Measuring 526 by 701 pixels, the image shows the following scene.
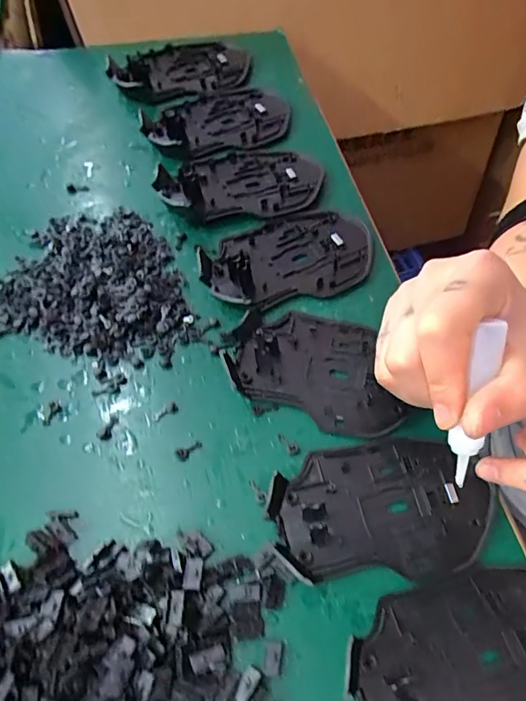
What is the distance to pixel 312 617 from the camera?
18.1 centimetres

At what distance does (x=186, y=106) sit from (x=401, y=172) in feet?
1.23

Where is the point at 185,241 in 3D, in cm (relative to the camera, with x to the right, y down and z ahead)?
(-4.6, -6.4, 33.7)

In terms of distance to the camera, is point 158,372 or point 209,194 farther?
point 209,194

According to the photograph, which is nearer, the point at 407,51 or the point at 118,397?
the point at 118,397

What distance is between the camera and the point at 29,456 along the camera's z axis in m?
0.25

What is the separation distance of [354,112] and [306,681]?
592 mm

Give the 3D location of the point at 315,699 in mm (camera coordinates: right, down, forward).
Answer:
(21, 149, 158)

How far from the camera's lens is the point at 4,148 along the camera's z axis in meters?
0.41

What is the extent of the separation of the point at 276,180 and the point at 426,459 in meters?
0.23

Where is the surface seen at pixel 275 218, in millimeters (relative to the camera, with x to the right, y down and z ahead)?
(14, -83, 342)

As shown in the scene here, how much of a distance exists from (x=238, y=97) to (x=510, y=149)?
0.51m

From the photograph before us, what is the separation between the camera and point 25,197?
372mm

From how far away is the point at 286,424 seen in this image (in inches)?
9.62

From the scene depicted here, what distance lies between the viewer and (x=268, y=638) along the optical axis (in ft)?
0.58

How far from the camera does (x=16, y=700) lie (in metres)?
0.16

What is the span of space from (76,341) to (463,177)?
66.2cm

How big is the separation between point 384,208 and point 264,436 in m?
0.59

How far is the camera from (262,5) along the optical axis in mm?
525

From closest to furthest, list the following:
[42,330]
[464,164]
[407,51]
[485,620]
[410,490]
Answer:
[485,620] → [410,490] → [42,330] → [407,51] → [464,164]

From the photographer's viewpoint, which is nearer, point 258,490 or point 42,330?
point 258,490

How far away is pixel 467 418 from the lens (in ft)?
0.53

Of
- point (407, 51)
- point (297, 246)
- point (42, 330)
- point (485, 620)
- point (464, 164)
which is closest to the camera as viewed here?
point (485, 620)
